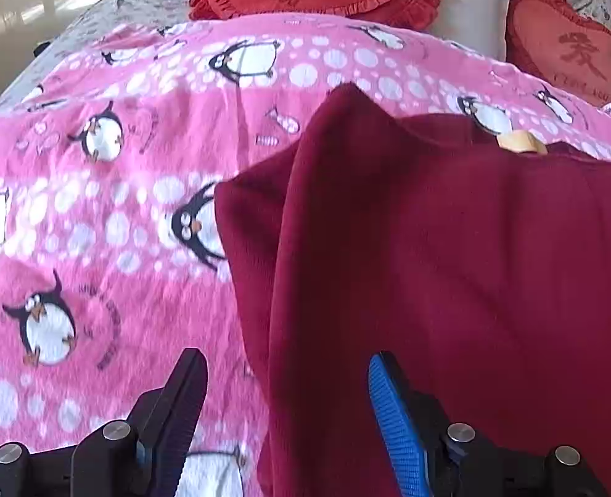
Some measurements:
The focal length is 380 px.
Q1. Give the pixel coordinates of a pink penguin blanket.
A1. (55, 237)

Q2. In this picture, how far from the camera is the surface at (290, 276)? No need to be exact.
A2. It's roughly 15 centimeters from the lens.

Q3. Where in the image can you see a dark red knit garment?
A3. (477, 311)

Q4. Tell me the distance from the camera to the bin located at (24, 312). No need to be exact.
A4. I can't see the bin here.

